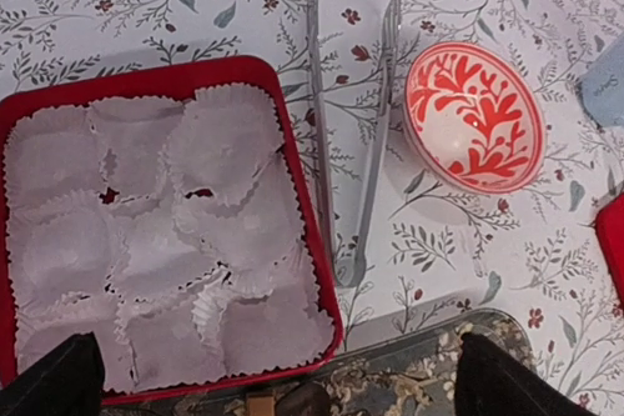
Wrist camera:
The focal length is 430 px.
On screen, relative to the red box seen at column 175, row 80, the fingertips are lower.
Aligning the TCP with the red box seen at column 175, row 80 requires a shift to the left.
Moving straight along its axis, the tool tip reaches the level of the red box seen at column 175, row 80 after 8 inches.
